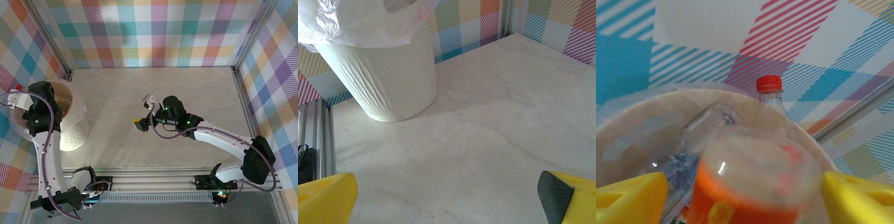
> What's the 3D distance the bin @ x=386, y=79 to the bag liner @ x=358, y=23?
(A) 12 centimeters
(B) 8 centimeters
(A) 12 centimeters
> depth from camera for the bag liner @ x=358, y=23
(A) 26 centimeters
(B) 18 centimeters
(A) 26 centimeters
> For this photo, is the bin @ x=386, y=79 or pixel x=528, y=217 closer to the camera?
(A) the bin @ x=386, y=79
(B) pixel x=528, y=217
(B) pixel x=528, y=217
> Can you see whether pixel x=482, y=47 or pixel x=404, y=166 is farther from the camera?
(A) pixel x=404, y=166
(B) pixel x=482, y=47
(B) pixel x=482, y=47
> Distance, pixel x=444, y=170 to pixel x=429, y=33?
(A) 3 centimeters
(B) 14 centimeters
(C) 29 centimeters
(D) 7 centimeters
(C) 29 centimeters
